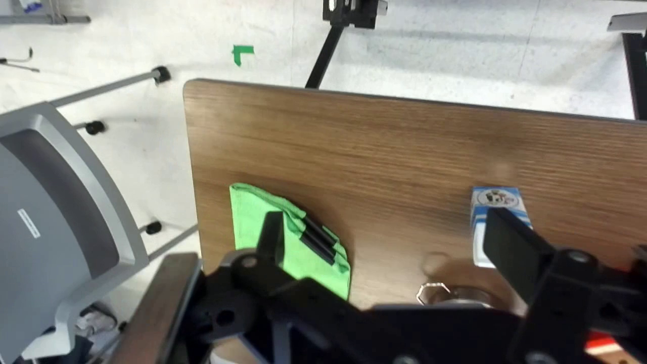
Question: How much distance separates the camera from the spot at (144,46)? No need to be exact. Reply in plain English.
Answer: Close to 1.3 metres.

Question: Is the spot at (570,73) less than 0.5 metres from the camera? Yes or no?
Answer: no

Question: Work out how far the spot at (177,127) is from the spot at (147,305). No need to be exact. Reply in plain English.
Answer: approx 1.4 metres

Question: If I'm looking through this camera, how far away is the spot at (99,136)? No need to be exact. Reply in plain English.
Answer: Approximately 1.6 metres.

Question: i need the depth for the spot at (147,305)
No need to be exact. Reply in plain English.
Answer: That's 0.1 metres.

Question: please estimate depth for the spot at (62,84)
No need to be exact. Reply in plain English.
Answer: Looks like 1.5 metres.

